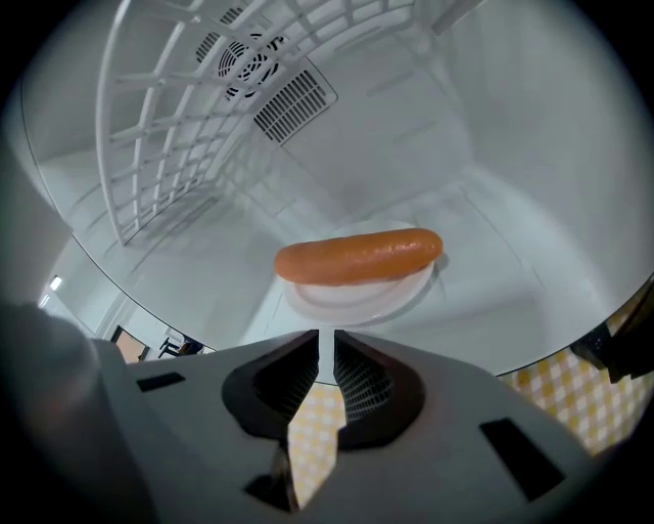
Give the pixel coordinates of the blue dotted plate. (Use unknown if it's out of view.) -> unknown
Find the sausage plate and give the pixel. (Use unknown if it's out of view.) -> (347, 300)
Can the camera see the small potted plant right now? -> no
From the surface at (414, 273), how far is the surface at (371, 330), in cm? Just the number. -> 5.4
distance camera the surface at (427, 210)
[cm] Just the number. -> 14.5
